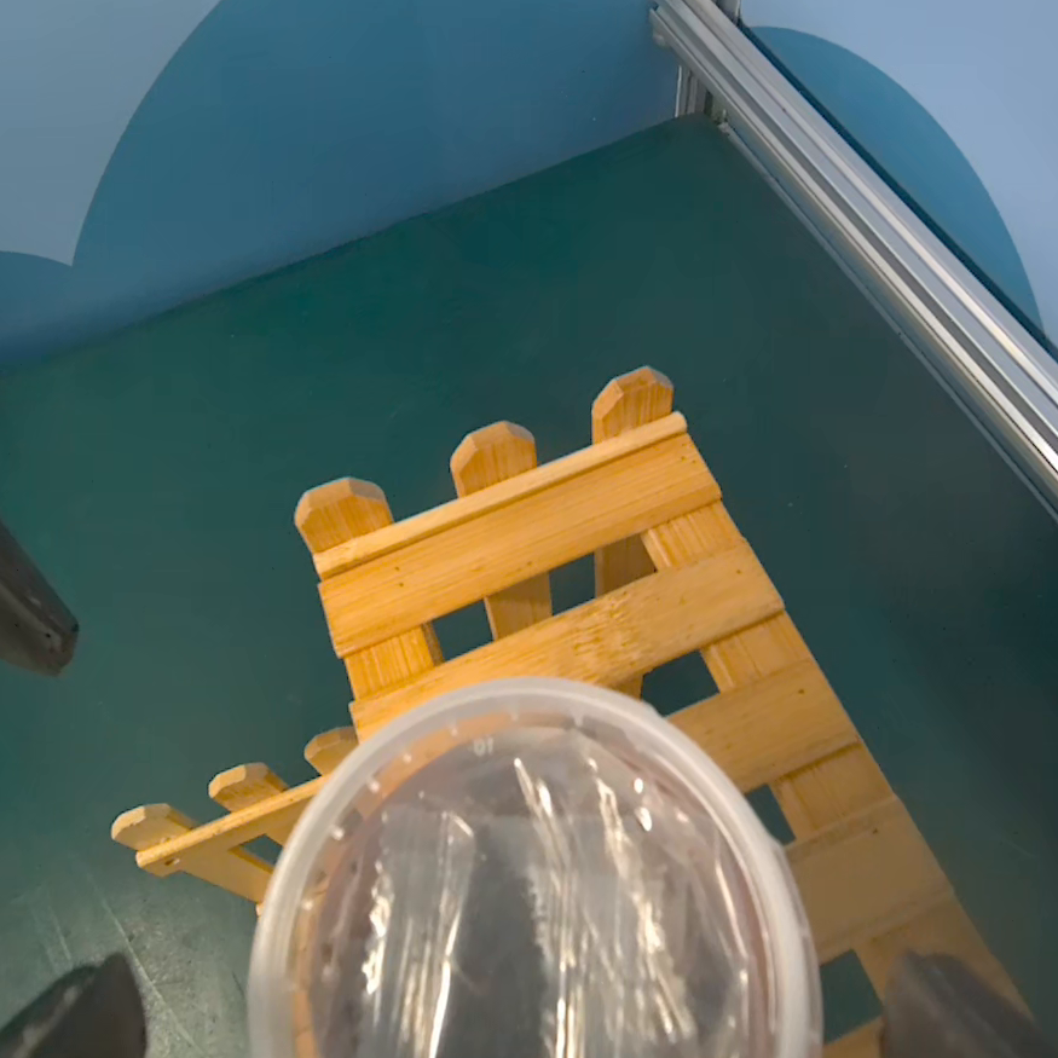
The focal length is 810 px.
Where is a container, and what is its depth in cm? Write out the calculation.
Location: (537, 1009)
Opposite edges: (248, 1000), (819, 1000)
Span in the image = 819 - 248 = 571 px
Physical span ≈ 6.7 cm
Distance = focal length × physical span / span in the image = 810 × 6.7 / 571 = 9.5 cm
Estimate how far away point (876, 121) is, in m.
0.551
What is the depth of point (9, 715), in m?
0.509
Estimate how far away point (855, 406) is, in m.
0.551
